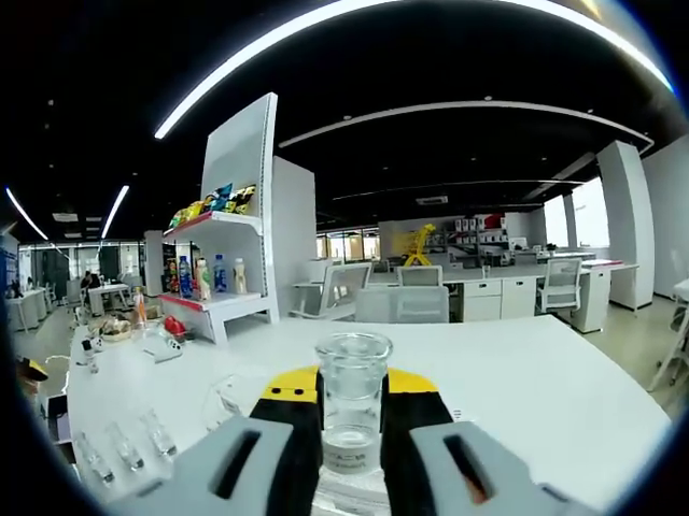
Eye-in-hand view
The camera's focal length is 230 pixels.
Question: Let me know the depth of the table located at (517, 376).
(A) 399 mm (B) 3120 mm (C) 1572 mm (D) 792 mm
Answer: A

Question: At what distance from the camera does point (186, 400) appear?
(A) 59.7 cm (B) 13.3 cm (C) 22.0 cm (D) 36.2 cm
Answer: D

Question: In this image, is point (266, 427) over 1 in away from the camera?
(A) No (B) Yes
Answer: B

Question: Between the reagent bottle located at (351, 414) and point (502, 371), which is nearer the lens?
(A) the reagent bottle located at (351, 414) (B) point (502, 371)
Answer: A

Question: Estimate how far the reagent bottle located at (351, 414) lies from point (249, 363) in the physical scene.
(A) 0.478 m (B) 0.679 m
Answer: B

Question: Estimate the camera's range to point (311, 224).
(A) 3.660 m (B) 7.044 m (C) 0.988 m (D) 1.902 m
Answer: A

